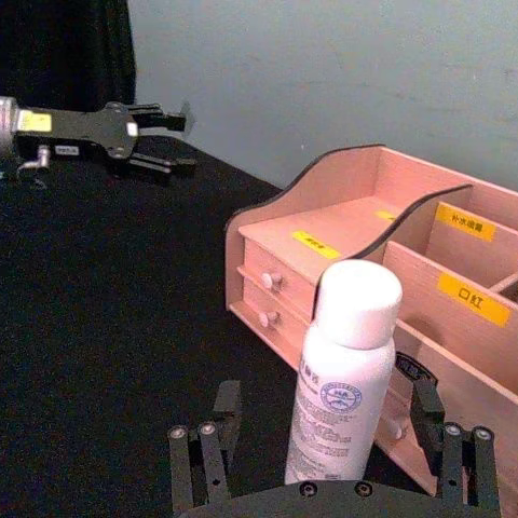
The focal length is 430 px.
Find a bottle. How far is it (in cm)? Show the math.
Location: (349, 353)
Endpoints: (299, 367), (387, 383)
Span in pixels = √((387 − 299)² + (383 − 367)²) = 89 px
Actual span ≈ 4.0 cm
Depth = focal length × actual span / span in pixels = 430 × 4.0 / 89 = 19.3 cm
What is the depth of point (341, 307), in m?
0.17
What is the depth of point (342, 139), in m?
0.58
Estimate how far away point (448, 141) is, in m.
0.47
